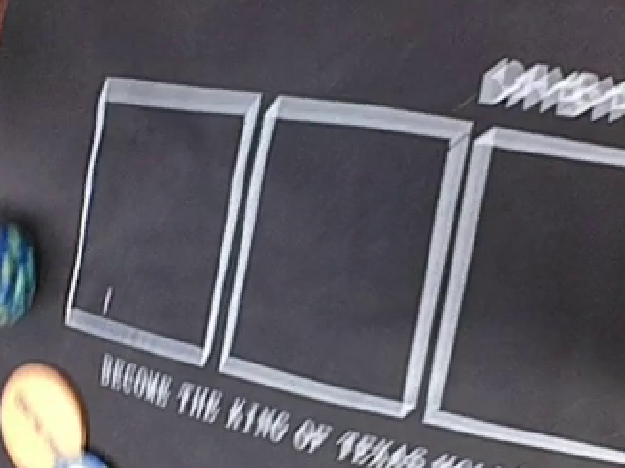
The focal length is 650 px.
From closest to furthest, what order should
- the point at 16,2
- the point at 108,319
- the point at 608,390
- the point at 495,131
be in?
the point at 608,390 < the point at 495,131 < the point at 108,319 < the point at 16,2

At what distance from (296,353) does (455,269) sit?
0.204ft

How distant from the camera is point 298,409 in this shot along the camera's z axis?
0.724ft

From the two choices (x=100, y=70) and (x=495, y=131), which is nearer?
(x=495, y=131)

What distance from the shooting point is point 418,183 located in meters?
0.21

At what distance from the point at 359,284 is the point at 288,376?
0.135 ft

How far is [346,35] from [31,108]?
147 mm

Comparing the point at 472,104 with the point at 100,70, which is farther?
the point at 100,70

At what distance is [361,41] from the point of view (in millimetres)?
224

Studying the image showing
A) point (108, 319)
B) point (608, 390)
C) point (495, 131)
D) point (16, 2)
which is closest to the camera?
point (608, 390)

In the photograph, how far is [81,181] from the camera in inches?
10.31

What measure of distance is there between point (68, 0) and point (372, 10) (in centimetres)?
14.1

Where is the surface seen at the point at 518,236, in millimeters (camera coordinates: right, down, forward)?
(65, 1, 200)

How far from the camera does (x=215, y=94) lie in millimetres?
242

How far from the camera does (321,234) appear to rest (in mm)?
223

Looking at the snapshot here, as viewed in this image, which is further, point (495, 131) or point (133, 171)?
point (133, 171)

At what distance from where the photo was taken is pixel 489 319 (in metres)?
0.20

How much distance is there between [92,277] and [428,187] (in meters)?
0.14

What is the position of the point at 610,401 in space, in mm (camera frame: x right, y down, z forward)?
(93, 52, 184)

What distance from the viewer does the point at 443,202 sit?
0.686 ft

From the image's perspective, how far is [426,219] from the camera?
21.1 cm

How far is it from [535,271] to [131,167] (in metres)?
0.16

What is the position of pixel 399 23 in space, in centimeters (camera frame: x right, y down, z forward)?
(2.9, -7.4, 21.9)
